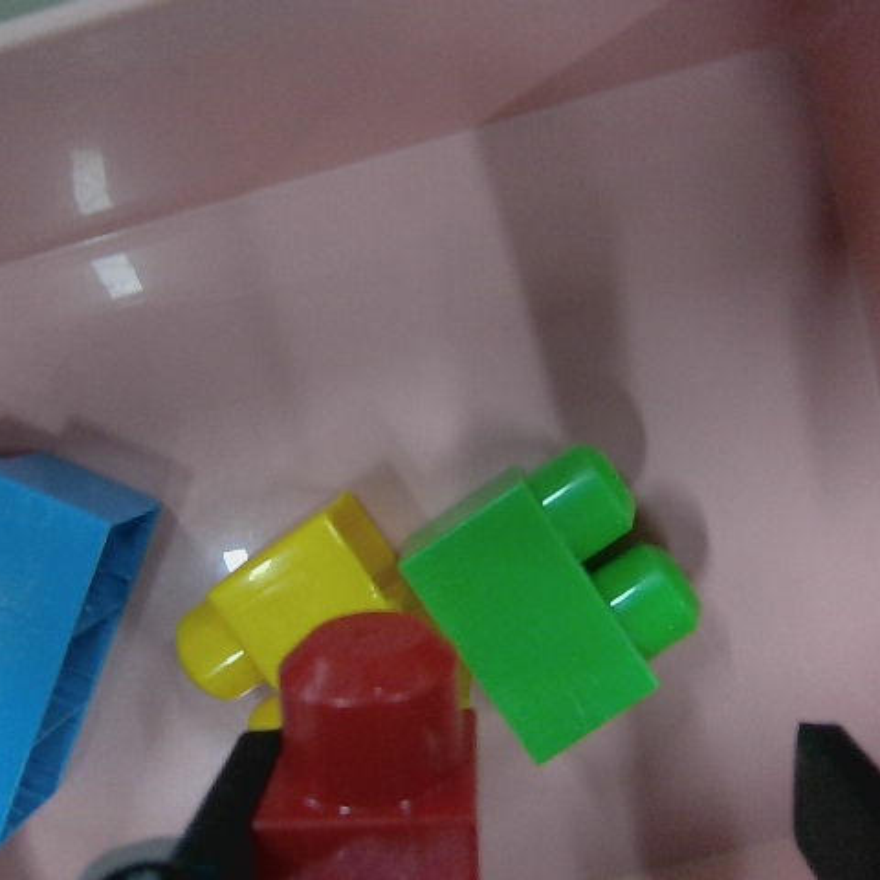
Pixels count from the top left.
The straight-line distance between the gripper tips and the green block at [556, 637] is 5cm.
